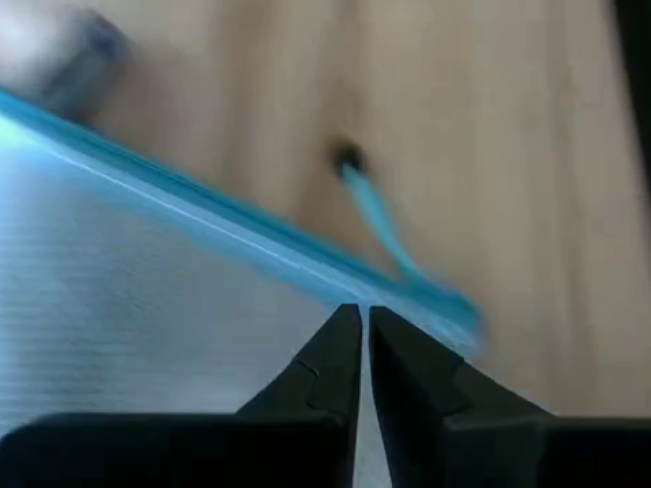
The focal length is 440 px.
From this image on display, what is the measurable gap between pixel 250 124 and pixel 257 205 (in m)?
0.040

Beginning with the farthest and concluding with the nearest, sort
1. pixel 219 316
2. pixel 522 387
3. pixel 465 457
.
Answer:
pixel 219 316, pixel 522 387, pixel 465 457

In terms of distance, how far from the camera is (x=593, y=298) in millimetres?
146

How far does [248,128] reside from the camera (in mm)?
198

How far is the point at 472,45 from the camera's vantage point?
0.184 m

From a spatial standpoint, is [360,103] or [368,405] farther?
[360,103]

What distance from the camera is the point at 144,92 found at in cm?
21.9

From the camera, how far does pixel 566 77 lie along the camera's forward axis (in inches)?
6.71

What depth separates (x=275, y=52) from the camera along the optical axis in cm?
20.7

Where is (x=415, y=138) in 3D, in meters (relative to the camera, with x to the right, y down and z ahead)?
(0.036, -0.042, 0.178)

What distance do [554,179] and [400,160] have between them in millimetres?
57

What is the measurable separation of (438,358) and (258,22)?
19.7 cm

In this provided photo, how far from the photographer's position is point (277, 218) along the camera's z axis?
0.179 metres

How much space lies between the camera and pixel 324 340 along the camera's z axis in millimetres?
82

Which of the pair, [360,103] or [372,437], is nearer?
[372,437]

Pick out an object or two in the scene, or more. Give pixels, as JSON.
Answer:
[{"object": "blue zip strip", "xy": [213, 222]}, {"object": "blue pull cord", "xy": [373, 222]}]

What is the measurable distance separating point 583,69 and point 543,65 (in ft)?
0.049

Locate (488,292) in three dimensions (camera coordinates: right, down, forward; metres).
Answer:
(0.057, 0.017, 0.154)
